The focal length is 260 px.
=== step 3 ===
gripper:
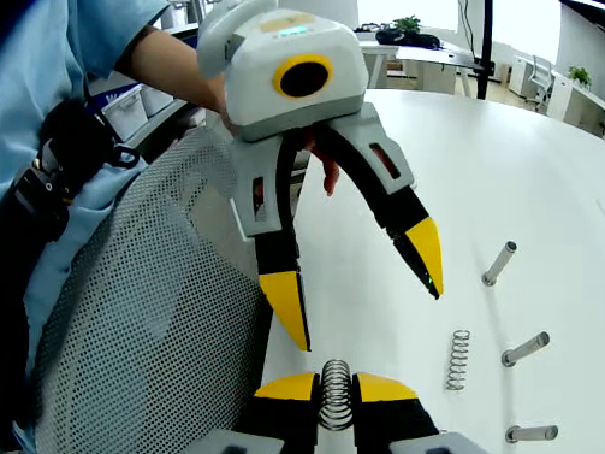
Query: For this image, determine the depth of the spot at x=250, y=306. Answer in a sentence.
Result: The spot at x=250, y=306 is at a depth of 26.0 cm.
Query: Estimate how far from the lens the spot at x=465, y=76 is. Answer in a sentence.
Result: From the viewpoint of this photo, the spot at x=465, y=76 is 179.1 cm away.
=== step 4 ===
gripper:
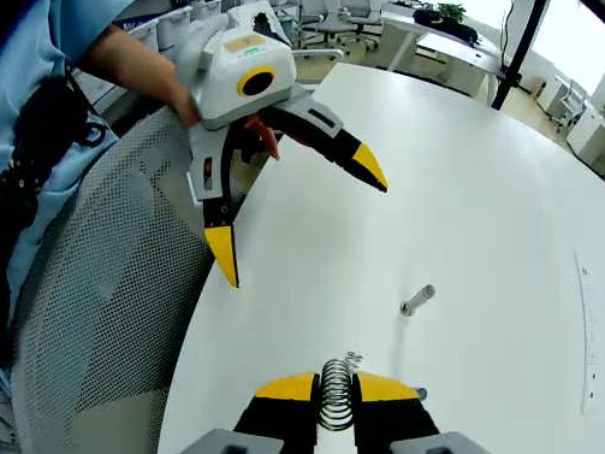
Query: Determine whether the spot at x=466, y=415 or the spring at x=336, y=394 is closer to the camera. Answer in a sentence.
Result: The nearer to the camera, of the spot at x=466, y=415 and the spring at x=336, y=394, is the spring at x=336, y=394.
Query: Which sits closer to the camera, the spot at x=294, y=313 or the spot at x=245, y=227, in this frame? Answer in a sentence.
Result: Weighing the spot at x=294, y=313 against the spot at x=245, y=227 for camera distance, the nearer is the spot at x=294, y=313.
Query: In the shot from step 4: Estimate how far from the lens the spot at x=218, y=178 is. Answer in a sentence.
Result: The spot at x=218, y=178 appears at a camera distance of 18.3 cm.
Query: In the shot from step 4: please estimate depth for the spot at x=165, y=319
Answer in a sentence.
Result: The z-distance from the camera to the spot at x=165, y=319 is 25.1 cm.
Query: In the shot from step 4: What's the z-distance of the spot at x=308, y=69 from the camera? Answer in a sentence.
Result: The distance from the camera to the spot at x=308, y=69 comes out to 226.6 cm.
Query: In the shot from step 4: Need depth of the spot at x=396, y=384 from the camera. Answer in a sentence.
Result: The distance between the lens and the spot at x=396, y=384 is 8.1 cm.
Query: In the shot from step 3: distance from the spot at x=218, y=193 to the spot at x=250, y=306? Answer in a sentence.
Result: The spot at x=218, y=193 and the spot at x=250, y=306 sit about 12.5 cm from each other.
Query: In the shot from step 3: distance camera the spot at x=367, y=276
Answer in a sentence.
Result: The spot at x=367, y=276 is at a depth of 23.9 cm.
